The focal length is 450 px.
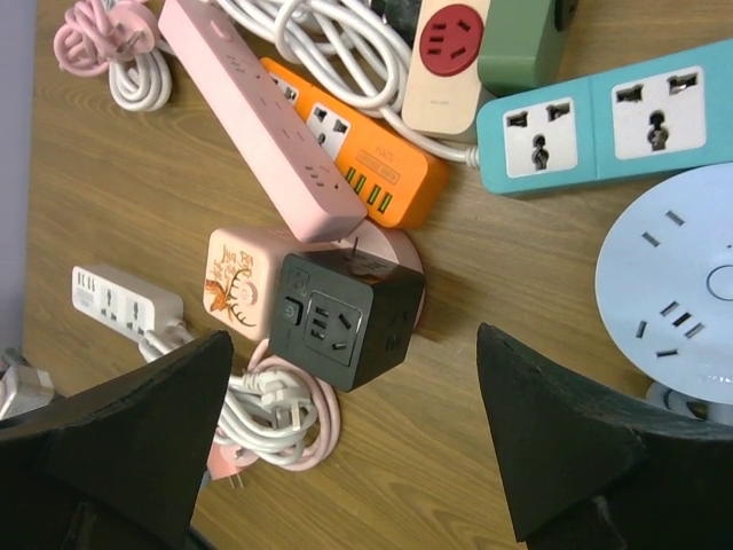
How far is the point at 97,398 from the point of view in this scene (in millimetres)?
91

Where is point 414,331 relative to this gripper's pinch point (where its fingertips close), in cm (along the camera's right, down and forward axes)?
(3.5, 1.6, 15.1)

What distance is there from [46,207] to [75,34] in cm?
27.4

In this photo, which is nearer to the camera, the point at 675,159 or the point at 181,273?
the point at 675,159

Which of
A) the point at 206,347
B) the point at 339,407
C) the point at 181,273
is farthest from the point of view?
the point at 181,273

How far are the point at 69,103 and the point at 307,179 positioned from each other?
0.44 m

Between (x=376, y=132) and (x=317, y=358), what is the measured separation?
0.14 meters

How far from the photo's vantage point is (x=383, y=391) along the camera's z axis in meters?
0.32

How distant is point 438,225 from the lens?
0.28 metres

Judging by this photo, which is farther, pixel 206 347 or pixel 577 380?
pixel 206 347

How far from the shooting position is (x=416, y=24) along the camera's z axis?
0.847 feet

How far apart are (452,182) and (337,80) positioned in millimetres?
96

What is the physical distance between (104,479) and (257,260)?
175mm

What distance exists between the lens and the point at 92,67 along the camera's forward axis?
1.419ft

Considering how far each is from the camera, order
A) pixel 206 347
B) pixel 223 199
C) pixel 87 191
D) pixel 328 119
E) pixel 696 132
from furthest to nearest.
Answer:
pixel 87 191, pixel 223 199, pixel 328 119, pixel 696 132, pixel 206 347

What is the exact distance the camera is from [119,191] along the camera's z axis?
48.0 cm

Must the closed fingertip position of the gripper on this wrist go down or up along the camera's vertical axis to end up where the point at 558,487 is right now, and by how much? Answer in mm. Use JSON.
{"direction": "down", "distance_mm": 20}

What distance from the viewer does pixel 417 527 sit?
31.4 centimetres

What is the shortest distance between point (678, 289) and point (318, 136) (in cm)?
21.4

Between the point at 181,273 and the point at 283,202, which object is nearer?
the point at 283,202

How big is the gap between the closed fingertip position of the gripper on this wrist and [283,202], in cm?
13.0

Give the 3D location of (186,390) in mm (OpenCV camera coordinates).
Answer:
(-47, 29, 115)

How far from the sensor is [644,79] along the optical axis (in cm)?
19.2

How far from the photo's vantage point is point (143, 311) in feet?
1.38

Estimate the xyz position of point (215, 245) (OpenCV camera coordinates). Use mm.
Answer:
(-91, -19, 269)

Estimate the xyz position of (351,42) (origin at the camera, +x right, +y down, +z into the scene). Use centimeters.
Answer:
(-1.1, -14.9, 28.6)

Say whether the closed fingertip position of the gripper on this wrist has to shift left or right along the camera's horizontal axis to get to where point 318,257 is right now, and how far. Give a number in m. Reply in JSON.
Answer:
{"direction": "left", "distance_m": 0.021}
